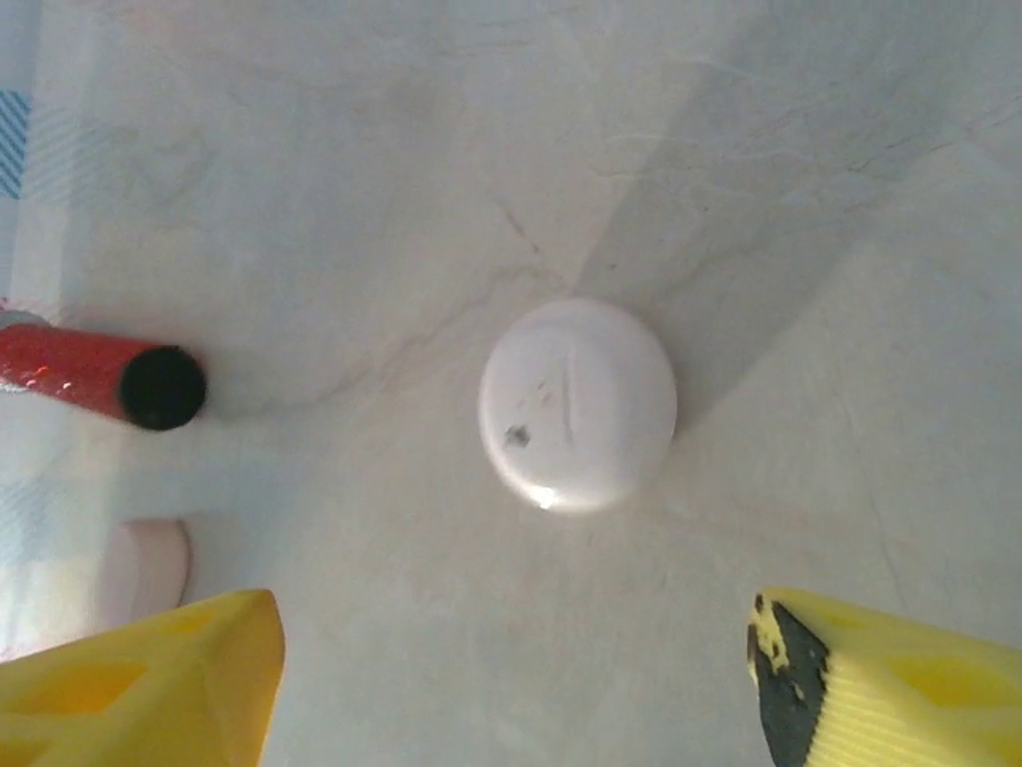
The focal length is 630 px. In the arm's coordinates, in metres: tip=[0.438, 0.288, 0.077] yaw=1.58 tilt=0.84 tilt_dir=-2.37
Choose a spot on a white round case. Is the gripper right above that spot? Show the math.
White round case: pixel (578, 403)
Spot straight below the gripper: (681, 563)
Error right in the image ≈ -0.014 m
Error up in the image ≈ 0.036 m
Image right, in the arm's axes = (cos(yaw), sin(yaw)) = (cos(1.58), sin(1.58)) = (-0.009, 1.000)
Image up, in the arm's axes = (-sin(yaw), cos(yaw)) = (-1.000, -0.009)
Move = error right × image right + error up × image up = -0.014 × (-0.009, 1.000) + 0.036 × (-1.000, -0.009) = (-0.036, -0.014) m
Target = tip + move = (0.438, 0.288) + (-0.036, -0.014) = (0.402, 0.274) m
Distance to move = √((-0.036)² + (-0.014)²) = 0.039 m
Lined up (within 0.02 m)? 0.039 ≥ 0.02, so no
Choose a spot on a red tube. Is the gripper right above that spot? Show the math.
Red tube: pixel (96, 377)
Spot straight below the gripper: (681, 563)
Error right in the image ≈ -0.246 m
Error up in the image ≈ 0.059 m
Image right, in the arm's axes = (cos(yaw), sin(yaw)) = (cos(1.58), sin(1.58)) = (-0.009, 1.000)
Image up, in the arm's axes = (-sin(yaw), cos(yaw)) = (-1.000, -0.009)
Move = error right × image right + error up × image up = -0.246 × (-0.009, 1.000) + 0.059 × (-1.000, -0.009) = (-0.057, -0.247) m
Target = tip + move = (0.438, 0.288) + (-0.057, -0.247) = (0.381, 0.041) m
Distance to move = √((-0.057)² + (-0.247)²) = 0.253 m
Lined up (within 0.02 m)? 0.253 ≥ 0.02, so no
